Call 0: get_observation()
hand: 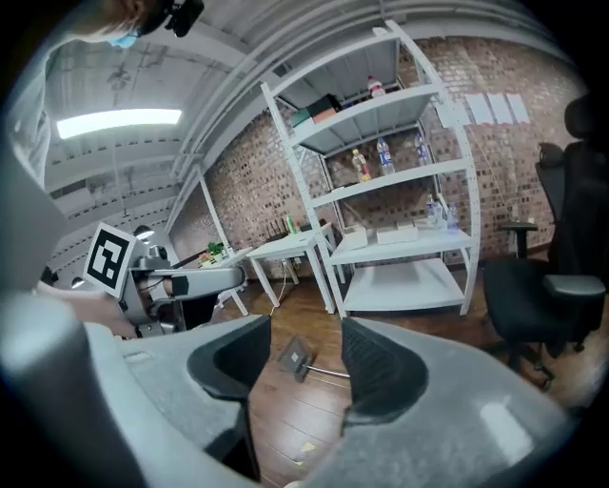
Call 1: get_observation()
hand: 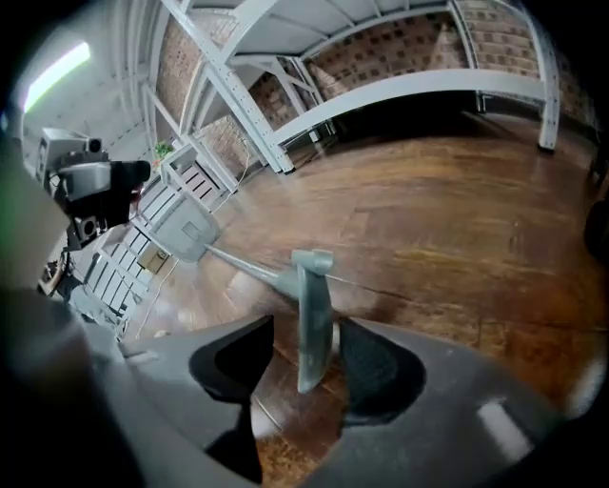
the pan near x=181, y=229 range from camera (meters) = 0.4
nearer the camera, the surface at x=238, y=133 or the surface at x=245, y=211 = surface at x=245, y=211
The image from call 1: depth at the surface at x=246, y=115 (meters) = 0.5
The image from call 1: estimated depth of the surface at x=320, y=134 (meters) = 1.0
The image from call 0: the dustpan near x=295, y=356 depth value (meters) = 0.9
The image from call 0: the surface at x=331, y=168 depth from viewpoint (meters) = 1.3
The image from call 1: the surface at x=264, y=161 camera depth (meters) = 1.5
